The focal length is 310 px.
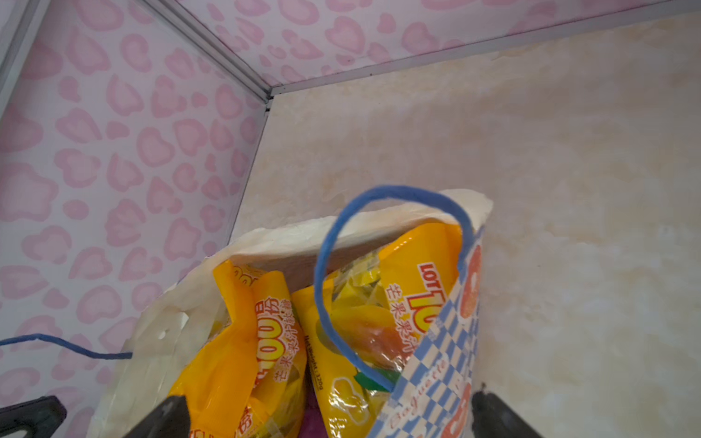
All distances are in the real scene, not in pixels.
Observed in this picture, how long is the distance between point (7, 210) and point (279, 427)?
547mm

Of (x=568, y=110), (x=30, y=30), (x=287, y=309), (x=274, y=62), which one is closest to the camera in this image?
(x=287, y=309)

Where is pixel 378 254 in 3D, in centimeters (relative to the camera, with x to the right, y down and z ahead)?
(2.2, 2.7, 25.1)

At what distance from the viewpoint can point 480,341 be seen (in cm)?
35.2

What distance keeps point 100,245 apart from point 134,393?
0.42 meters

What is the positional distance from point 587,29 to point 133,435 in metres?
0.53

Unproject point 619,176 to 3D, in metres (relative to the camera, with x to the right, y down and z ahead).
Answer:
(0.266, -0.039, 0.334)

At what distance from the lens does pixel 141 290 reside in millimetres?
607

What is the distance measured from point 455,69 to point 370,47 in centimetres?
16.1

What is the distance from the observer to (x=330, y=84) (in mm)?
618

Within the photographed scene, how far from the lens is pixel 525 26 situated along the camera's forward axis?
44.8cm

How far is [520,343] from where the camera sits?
33.3 centimetres

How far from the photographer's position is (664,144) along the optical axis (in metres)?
0.32

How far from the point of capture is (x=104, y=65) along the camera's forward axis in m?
0.53

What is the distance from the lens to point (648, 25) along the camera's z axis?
1.190ft

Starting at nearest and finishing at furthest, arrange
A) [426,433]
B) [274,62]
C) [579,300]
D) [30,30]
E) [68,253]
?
1. [426,433]
2. [579,300]
3. [30,30]
4. [68,253]
5. [274,62]

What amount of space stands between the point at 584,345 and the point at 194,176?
2.306ft

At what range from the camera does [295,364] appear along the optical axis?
0.24 meters

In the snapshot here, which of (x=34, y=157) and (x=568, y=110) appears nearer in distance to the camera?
(x=568, y=110)

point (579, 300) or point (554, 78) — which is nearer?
point (579, 300)

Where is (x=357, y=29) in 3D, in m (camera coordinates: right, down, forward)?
(0.009, -0.290, 0.529)

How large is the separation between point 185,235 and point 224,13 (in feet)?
1.38

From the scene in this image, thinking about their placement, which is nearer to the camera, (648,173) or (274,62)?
(648,173)
